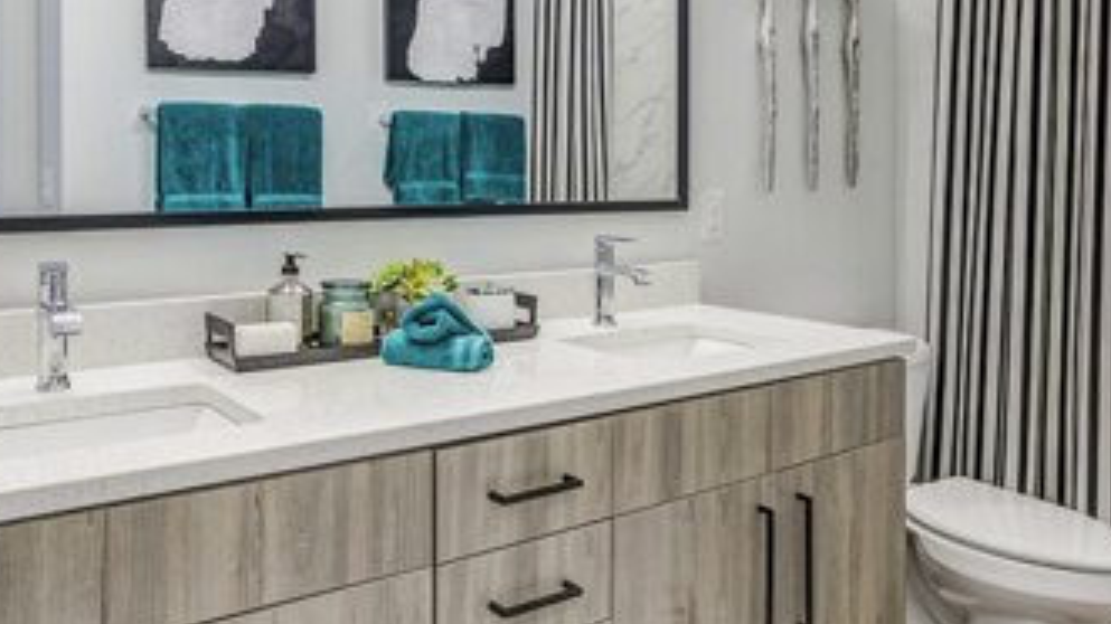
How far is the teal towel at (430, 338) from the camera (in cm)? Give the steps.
Edge pixels: (380, 343), (494, 343)
True size ≈ 16.9 cm
Size in pixels = 494 − 380 = 114 px
Focal length ≈ 1030 px
Distance from the camera = focal length × true size ÷ size in pixels = 1030 × 16.9 ÷ 114 = 152.7 cm
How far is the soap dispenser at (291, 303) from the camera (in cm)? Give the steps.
Edge pixels: (301, 252), (301, 343)
True size ≈ 14.1 cm
Size in pixels = 343 − 252 = 91 px
Distance from the camera = focal length × true size ÷ size in pixels = 1030 × 14.1 ÷ 91 = 159.6 cm
